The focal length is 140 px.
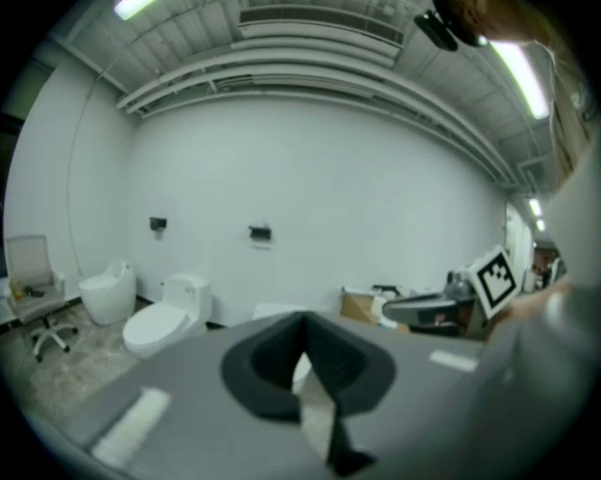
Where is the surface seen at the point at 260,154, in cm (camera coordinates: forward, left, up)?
(115.9, 35.6, 76.8)

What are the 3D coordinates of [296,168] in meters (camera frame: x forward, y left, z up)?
(1.178, 0.038, 0.621)

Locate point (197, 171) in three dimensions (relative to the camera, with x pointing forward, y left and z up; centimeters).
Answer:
(114.2, 98.8, 66.1)

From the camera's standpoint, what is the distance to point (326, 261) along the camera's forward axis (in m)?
1.22

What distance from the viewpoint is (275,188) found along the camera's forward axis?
118.0 cm

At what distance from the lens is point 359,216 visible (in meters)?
1.22

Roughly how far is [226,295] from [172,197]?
1116mm

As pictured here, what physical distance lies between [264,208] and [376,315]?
115.6cm

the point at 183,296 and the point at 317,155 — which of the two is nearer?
the point at 183,296

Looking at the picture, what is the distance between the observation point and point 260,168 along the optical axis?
116.6 centimetres

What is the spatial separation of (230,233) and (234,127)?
1049 millimetres

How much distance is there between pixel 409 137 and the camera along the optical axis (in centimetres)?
119.8

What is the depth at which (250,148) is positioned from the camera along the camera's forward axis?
1.15 metres

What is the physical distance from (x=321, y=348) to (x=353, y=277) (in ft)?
4.22

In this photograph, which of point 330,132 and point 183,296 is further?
point 330,132

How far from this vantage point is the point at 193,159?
1.13 meters

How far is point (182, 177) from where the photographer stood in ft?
3.74

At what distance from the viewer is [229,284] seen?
1.20 meters

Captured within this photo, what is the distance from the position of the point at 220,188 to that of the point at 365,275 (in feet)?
5.02

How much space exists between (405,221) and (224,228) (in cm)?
170.7
